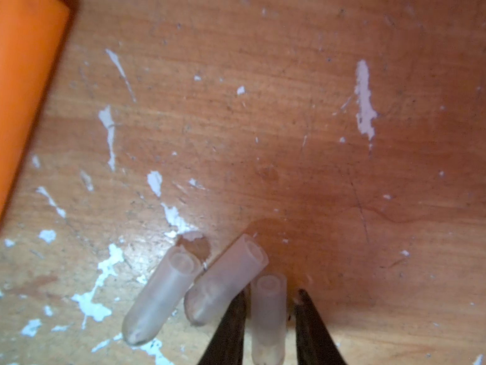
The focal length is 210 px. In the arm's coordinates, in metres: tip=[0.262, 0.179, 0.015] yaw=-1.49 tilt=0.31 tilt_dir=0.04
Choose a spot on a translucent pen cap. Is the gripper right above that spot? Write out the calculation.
Translucent pen cap: at (268, 287)
Spot straight below the gripper: (268, 301)
Offset right in the picture ~ 0.000 m
Offset up in the picture ~ 0.010 m
Picture right, in the arm's axes = (cos(yaw), sin(yaw)) = (cos(-1.49), sin(-1.49)) = (0.081, -0.997)
Picture up, in the arm's axes = (-sin(yaw), cos(yaw)) = (0.997, 0.081)
Move = offset right * picture right + offset up * picture up = 0.000 * (0.081, -0.997) + 0.010 * (0.997, 0.081) = (0.010, 0.001) m
New position = tip + move = (0.262, 0.179) + (0.010, 0.001) = (0.272, 0.180) m
Length of the move = sqrt(0.010**2 + 0.001**2) = 0.010 m
Lined up (within 0.02 m)? 0.010 < 0.02, so yes
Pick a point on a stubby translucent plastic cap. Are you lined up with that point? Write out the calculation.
Stubby translucent plastic cap: at (239, 265)
Spot straight below the gripper: (268, 301)
Offset right in the picture ~ -0.012 m
Offset up in the picture ~ 0.021 m
Picture right, in the arm's axes = (cos(yaw), sin(yaw)) = (cos(-1.49), sin(-1.49)) = (0.081, -0.997)
Picture up, in the arm's axes = (-sin(yaw), cos(yaw)) = (0.997, 0.081)
Move = offset right * picture right + offset up * picture up = -0.012 * (0.081, -0.997) + 0.021 * (0.997, 0.081) = (0.020, 0.014) m
New position = tip + move = (0.262, 0.179) + (0.020, 0.014) = (0.282, 0.193) m
Length of the move = sqrt(0.020**2 + 0.014**2) = 0.024 m
Lined up (within 0.02 m)? 0.024 >= 0.02, so no
